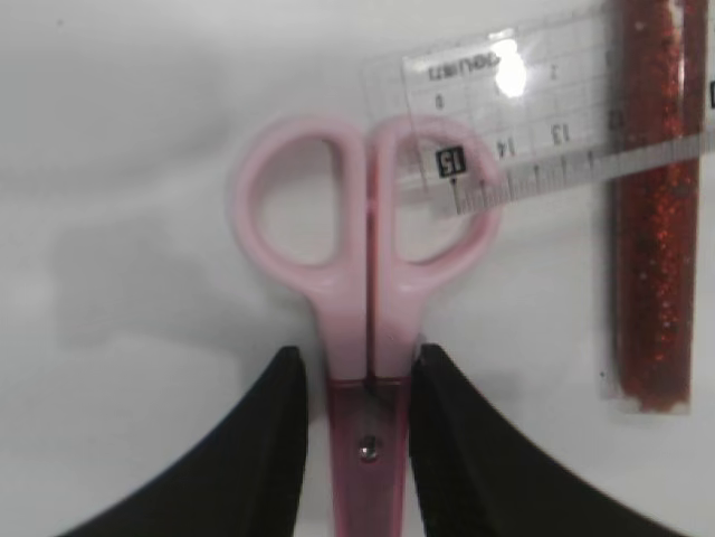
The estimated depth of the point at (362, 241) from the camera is 11 centimeters.
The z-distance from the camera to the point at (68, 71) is 10 centimeters.
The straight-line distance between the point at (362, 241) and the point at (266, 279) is 2 centimeters.
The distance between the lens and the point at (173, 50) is 10 centimeters.
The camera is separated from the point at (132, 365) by 12 centimeters.
